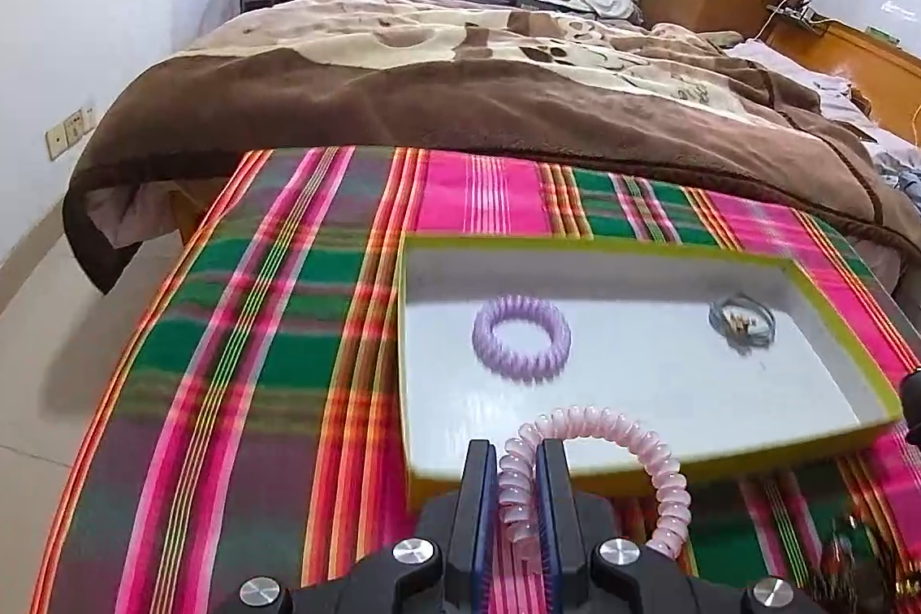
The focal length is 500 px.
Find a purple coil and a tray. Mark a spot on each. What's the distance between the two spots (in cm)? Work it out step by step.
Purple coil: at (508, 308), depth ≈ 27.5 cm
Tray: at (648, 356), depth ≈ 27.5 cm
Gap in the image plane ≈ 8.3 cm
Depth gap = 27.5 - 27.5 = 0.0 cm
Straight-line distance = √(gap in the image plane² + depth gap²) = √(8.3² + 0.0²) = 8.3 cm
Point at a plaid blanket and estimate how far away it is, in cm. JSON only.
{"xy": [242, 443], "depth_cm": 19.0}
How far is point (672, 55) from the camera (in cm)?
122.2
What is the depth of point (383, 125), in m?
0.653
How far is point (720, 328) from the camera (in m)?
0.303
